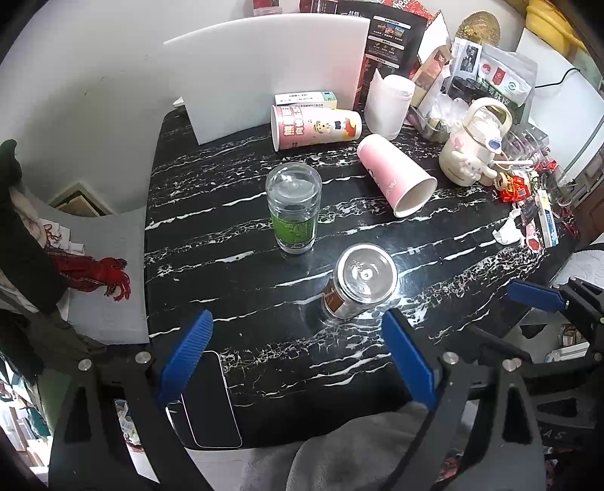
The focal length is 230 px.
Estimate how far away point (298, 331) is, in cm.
30.4
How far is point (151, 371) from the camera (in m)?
0.06
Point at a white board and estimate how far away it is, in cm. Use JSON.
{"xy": [229, 68], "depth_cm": 33.0}
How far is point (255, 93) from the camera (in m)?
0.40
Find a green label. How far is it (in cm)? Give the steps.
Position in the image: (294, 234)
Edge pixels: (274, 229), (314, 232)
Apparent size = √((314 - 274)² + (232 - 229)²) = 40 px
Actual size ≈ 5.2 cm
Depth = focal length × actual size / apparent size = 230 × 5.2 / 40 = 29.9 cm
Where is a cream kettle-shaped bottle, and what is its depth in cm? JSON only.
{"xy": [468, 152], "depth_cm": 32.2}
